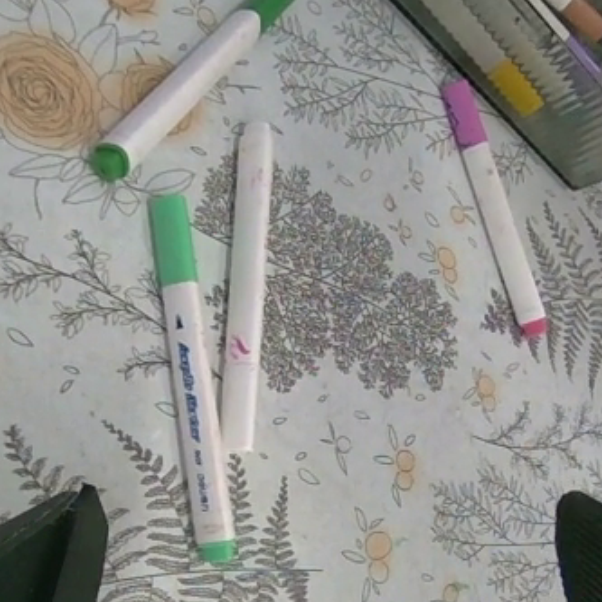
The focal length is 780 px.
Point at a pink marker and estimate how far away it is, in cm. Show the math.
Location: (492, 205)
Edges: (453, 82), (535, 335)
Size in pixels = sqrt((535 - 453)**2 + (335 - 82)**2) = 266 px
Real size ~ 12.3 cm
Depth = focal length * real size / size in pixels = 780 * 12.3 / 266 = 36.1 cm
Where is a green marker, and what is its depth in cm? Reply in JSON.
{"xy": [190, 376], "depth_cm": 25.5}
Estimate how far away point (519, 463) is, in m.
0.357
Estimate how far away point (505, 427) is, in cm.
35.5
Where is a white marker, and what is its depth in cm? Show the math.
Location: (244, 286)
Edges: (235, 455), (257, 119)
Size in pixels = sqrt((257 - 235)**2 + (455 - 119)**2) = 337 px
Real size ~ 12.4 cm
Depth = focal length * real size / size in pixels = 780 * 12.4 / 337 = 28.7 cm
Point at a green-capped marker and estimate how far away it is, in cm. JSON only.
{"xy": [194, 73], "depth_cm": 27.2}
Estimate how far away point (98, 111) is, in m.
0.259
